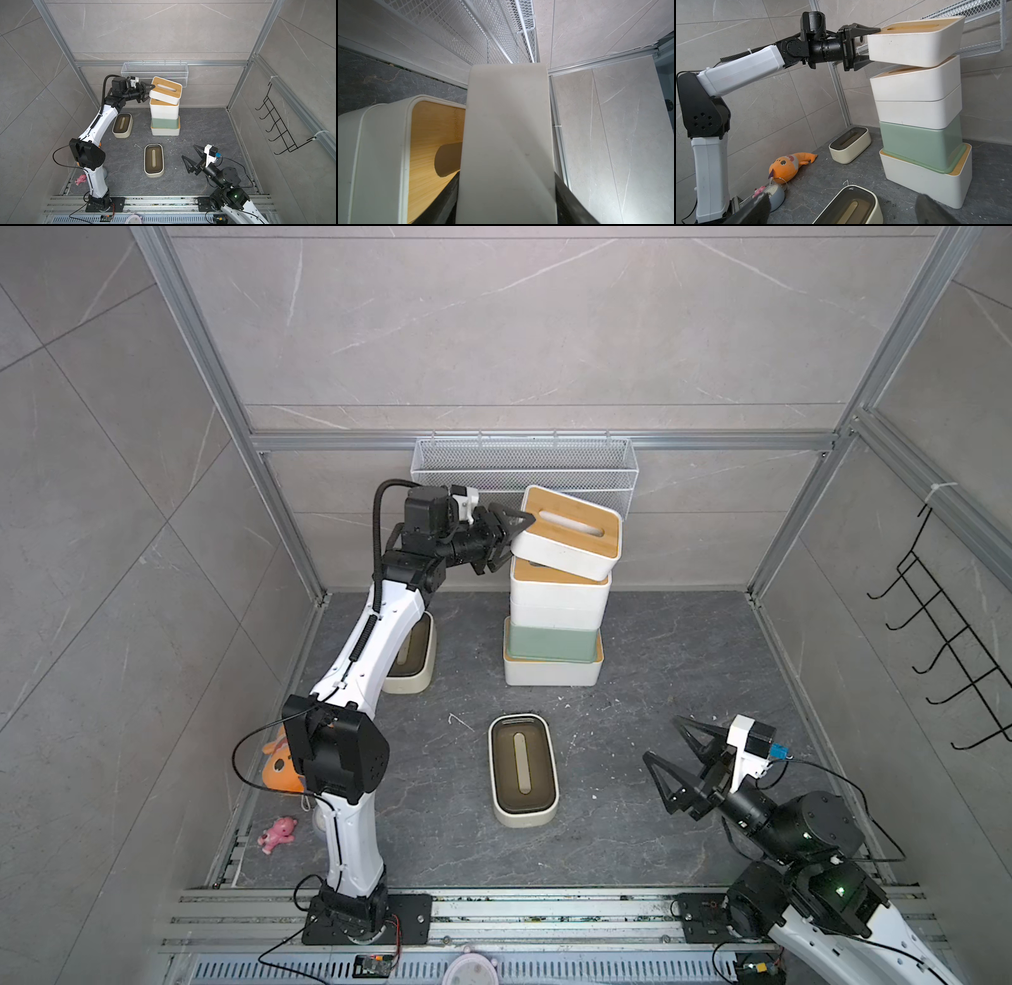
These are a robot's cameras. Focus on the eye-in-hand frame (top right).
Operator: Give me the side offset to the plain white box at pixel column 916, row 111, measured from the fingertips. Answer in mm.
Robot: 156 millimetres right
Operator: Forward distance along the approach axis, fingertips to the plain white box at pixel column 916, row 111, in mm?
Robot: 240 millimetres
